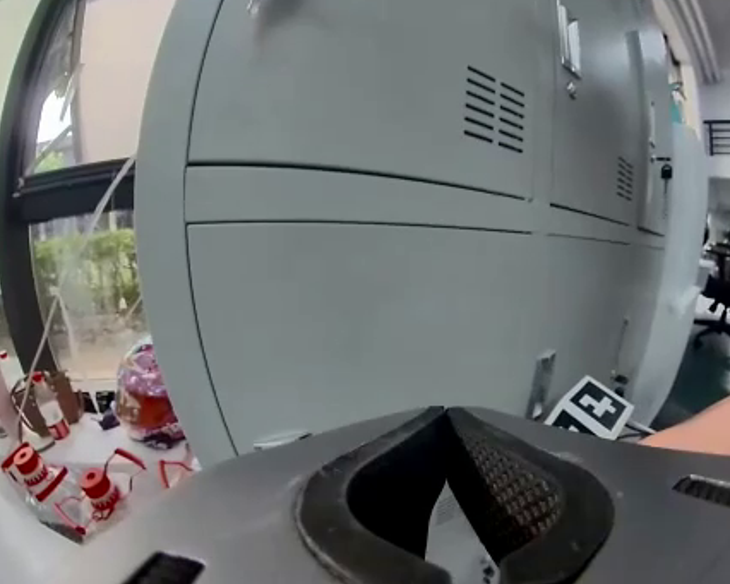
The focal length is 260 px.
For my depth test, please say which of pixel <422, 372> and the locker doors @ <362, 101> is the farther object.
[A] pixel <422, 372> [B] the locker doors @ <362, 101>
[A] pixel <422, 372>

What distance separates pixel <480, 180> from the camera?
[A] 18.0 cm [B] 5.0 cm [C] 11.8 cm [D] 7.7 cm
[A] 18.0 cm

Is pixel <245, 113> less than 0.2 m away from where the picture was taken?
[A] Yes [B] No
[A] Yes

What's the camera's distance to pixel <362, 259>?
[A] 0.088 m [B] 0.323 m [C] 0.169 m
[C] 0.169 m

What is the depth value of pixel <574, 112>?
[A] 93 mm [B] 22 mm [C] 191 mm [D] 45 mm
[C] 191 mm

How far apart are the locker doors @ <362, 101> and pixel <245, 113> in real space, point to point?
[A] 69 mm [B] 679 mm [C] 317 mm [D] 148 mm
[A] 69 mm

